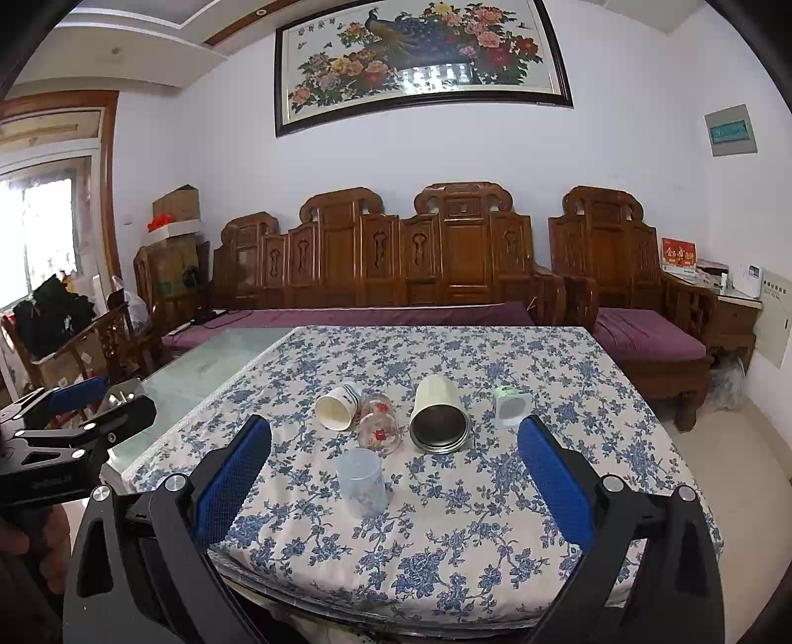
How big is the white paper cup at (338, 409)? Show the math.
True size ≈ 8.7 cm
Endpoints: (319, 421), (360, 396)
Size in the image = √((360 - 319)² + (421 - 396)²) = 48 px
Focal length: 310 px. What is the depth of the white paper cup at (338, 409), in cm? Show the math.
Distance = focal length × true size / size in the image = 310 × 8.7 / 48 = 56.2 cm
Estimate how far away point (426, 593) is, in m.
0.232
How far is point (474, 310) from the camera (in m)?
1.427
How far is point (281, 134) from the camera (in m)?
1.564
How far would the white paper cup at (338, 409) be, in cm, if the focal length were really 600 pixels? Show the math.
Distance = focal length × true size / size in the image = 600 × 8.7 / 48 = 108.8 cm
